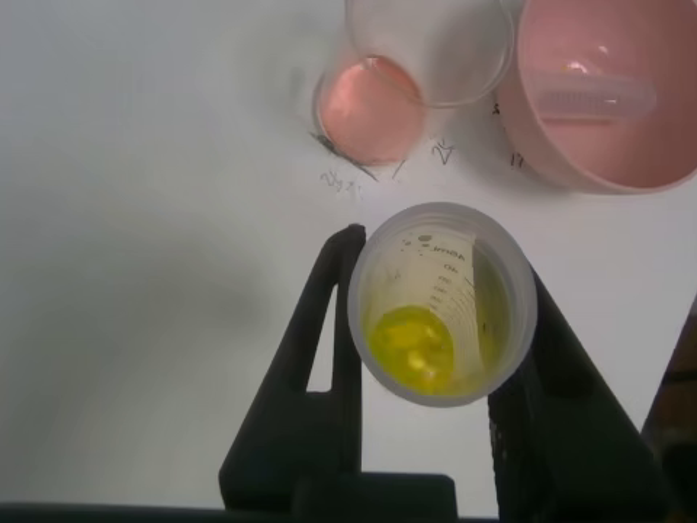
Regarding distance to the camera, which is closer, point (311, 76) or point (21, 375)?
point (21, 375)

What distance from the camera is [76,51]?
0.910 feet

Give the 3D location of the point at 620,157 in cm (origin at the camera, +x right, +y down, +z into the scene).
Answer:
(19.0, -7.2, 31.6)

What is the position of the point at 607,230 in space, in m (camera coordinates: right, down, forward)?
(0.193, -0.023, 0.338)

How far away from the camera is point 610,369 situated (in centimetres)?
32.8

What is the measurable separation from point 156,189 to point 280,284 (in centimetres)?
8.9

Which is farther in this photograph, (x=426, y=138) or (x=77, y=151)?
(x=426, y=138)

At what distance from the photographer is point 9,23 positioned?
0.272 meters

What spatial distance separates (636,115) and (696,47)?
51 mm

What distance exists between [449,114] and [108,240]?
0.227m

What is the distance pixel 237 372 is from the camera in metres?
0.278

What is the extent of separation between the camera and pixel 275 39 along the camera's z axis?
301mm

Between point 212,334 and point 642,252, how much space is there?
312 mm

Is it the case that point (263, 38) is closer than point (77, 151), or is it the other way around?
point (77, 151)

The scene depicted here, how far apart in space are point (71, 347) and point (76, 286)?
0.108ft

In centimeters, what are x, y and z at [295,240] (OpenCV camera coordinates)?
(-3.2, -1.3, 29.2)

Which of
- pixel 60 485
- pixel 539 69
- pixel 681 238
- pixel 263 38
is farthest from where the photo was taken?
pixel 681 238

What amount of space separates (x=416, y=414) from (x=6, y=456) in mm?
224

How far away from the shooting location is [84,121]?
0.275 meters

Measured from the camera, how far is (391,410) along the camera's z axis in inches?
11.56

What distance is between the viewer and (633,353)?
332 mm

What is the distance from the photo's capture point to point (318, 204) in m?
0.297

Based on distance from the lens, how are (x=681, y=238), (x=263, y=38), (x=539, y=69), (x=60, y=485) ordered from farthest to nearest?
(x=681, y=238), (x=539, y=69), (x=263, y=38), (x=60, y=485)
